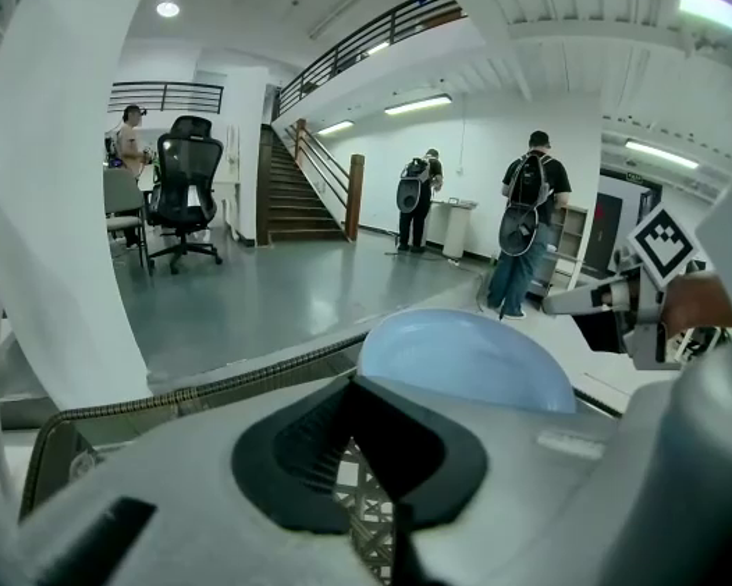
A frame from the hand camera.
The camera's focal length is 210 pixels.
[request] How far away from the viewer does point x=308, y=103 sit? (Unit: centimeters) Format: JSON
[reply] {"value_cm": 304.1}
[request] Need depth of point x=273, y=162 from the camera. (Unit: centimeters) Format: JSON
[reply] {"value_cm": 327.9}
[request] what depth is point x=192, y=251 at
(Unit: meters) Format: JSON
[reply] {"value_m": 1.385}
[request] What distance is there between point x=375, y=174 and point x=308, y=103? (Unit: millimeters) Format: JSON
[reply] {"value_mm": 1969}
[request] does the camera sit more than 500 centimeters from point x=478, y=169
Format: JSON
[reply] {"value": false}
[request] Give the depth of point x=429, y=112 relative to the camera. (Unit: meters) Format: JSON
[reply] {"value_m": 2.759}
